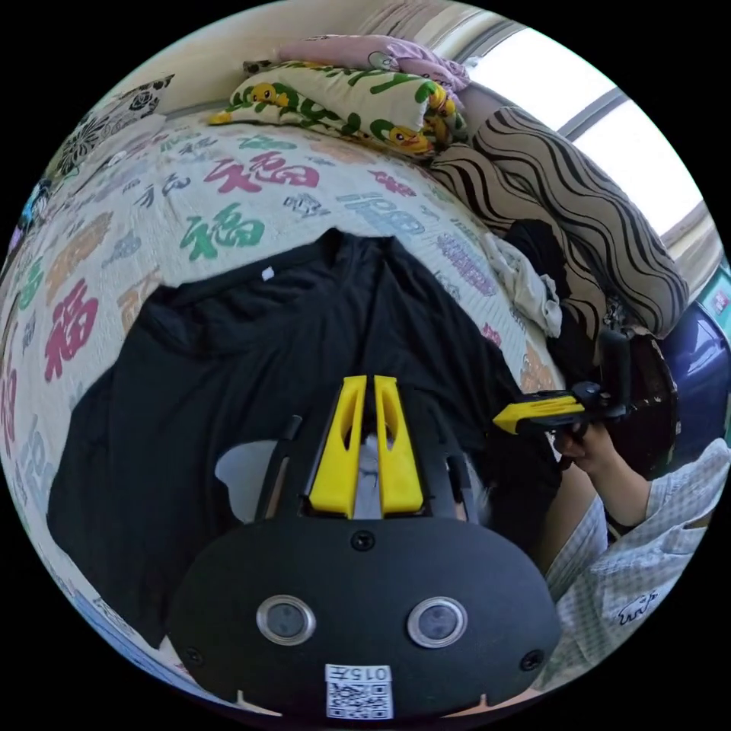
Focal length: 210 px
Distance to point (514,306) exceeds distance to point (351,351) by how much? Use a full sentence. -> The distance from the camera to point (514,306) minus the distance to point (351,351) comes out to 0.250 meters.
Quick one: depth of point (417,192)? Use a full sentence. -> In camera coordinates, point (417,192) has a depth of 0.520 meters.
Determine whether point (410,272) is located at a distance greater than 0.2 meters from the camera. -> yep
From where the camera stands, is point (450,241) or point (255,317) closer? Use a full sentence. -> The nearer to the camera, of point (450,241) and point (255,317), is point (255,317).
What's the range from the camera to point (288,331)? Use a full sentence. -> The image puts point (288,331) at a depth of 0.214 meters.
